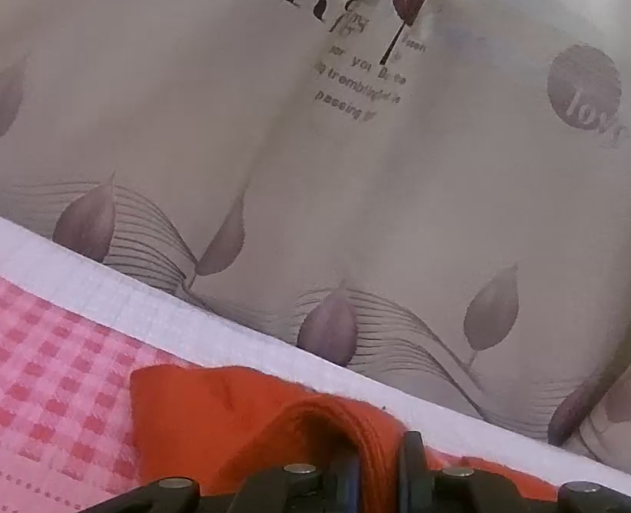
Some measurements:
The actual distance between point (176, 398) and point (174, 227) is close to eight inches.
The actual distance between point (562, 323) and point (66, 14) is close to twenty-one inches.
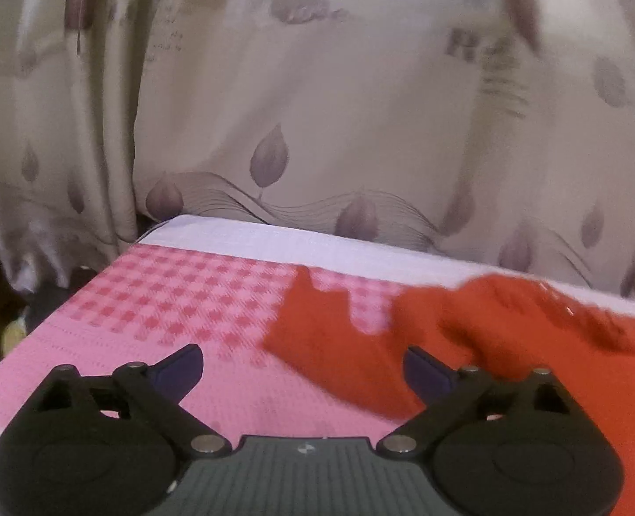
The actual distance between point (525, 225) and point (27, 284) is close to thirty-eight inches.
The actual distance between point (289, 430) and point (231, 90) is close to sixteen inches.
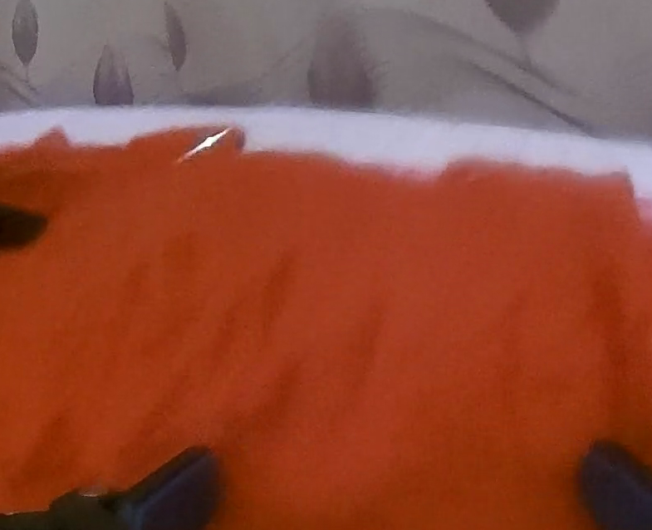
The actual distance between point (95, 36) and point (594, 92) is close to seventeen inches.
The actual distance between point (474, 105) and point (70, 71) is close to sixteen inches.
